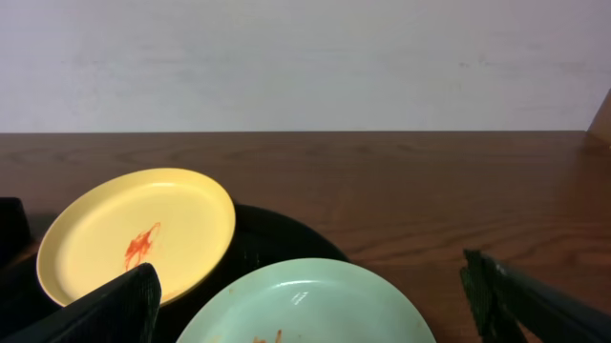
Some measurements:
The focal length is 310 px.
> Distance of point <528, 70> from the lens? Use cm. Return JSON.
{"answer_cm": 60.3}
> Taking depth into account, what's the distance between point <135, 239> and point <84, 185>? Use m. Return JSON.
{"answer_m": 0.211}
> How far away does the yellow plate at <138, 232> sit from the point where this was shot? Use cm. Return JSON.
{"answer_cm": 33.0}
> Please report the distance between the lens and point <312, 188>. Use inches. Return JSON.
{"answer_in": 18.0}
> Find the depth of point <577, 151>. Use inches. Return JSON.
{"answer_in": 22.6}
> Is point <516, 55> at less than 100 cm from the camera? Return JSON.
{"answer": true}
